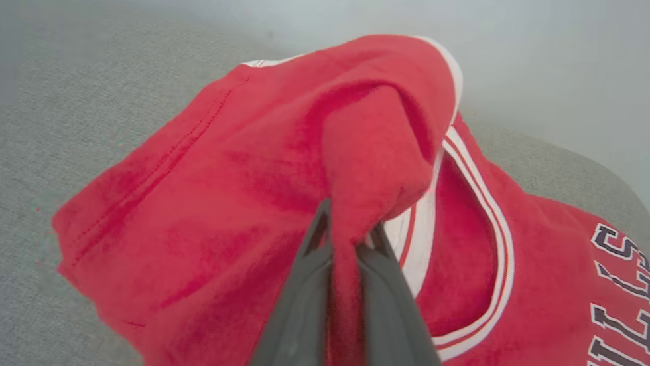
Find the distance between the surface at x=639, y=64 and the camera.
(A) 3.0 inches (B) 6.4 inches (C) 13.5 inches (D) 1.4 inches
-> (C)
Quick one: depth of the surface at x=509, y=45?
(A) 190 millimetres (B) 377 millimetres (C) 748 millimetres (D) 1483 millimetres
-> (B)
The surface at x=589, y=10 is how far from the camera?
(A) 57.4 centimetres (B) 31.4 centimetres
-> (B)
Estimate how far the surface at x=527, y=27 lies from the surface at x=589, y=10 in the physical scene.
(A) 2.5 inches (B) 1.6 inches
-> (A)
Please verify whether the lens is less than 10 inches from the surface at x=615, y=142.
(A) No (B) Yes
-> (A)
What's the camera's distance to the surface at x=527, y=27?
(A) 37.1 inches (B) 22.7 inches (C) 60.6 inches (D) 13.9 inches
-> (D)
